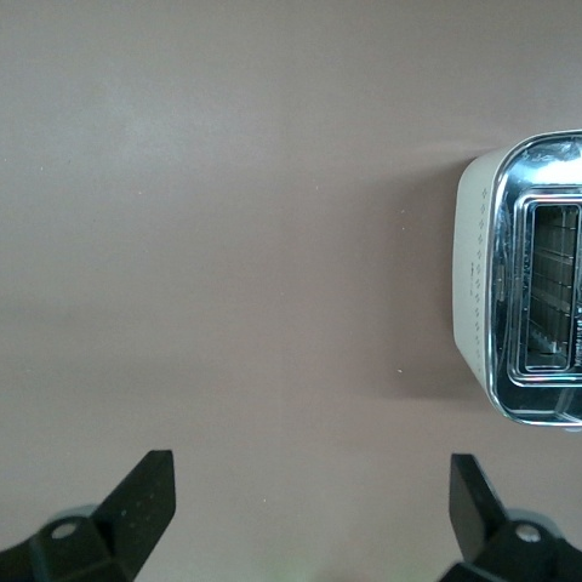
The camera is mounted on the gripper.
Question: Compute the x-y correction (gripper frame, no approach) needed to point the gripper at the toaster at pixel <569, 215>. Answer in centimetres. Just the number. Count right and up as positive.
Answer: [19.6, 9.7]

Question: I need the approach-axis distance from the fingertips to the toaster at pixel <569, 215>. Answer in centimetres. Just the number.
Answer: 23.2

